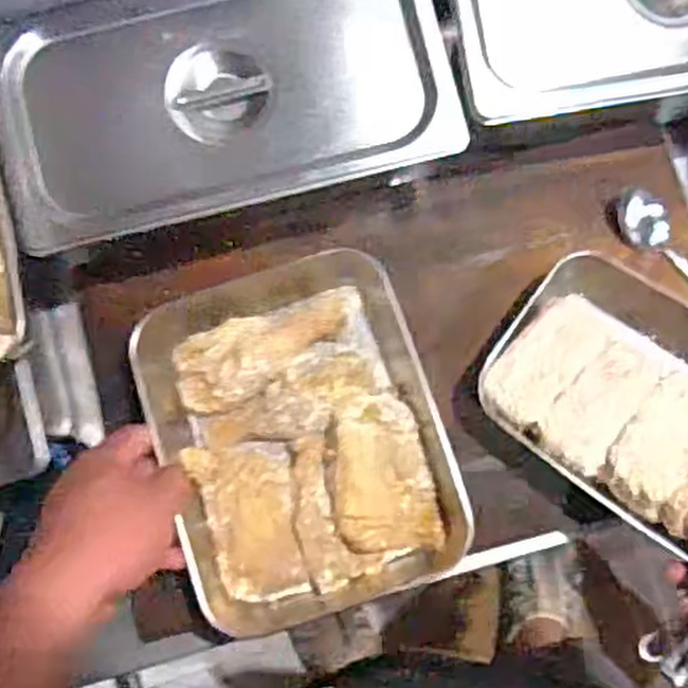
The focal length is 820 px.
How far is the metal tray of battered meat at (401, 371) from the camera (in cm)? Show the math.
Opposite edges: (239, 276), (350, 608)
True size ≈ 26.4 cm
Size in pixels = sqrt((350 - 239)^2 + (608 - 276)^2) = 350 px
Distance from the camera = focal length * true size / size in pixels = 820 * 26.4 / 350 = 61.9 cm
